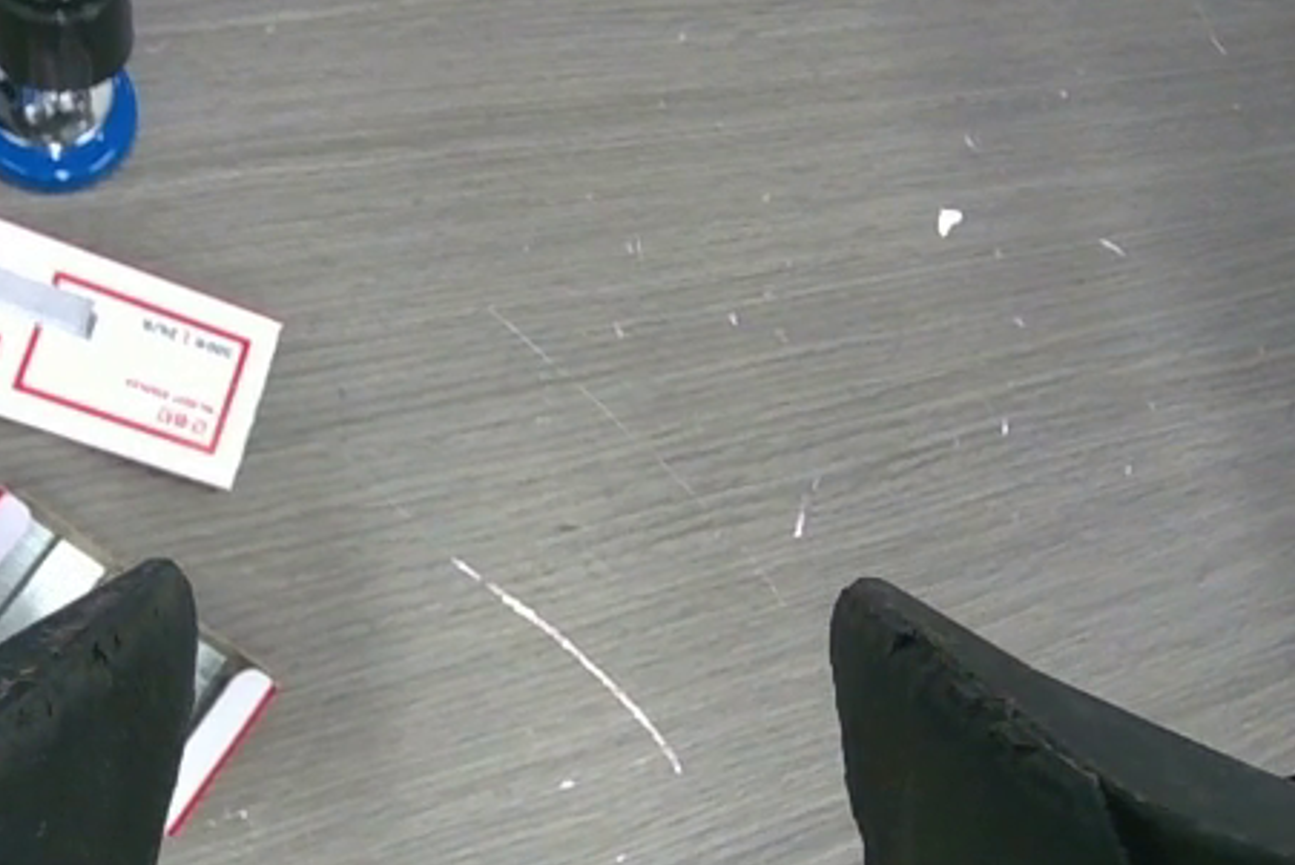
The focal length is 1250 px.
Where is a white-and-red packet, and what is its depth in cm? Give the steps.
Pixel: (73, 346)
Edges: (65, 434), (125, 269)
Size in the image = sqrt((125 - 65)^2 + (434 - 269)^2) = 176 px
Real size: about 3.7 cm
Distance = focal length * real size / size in the image = 1250 * 3.7 / 176 = 26.3 cm
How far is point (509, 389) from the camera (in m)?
0.305
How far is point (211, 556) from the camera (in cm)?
27.3
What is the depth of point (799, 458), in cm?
33.5
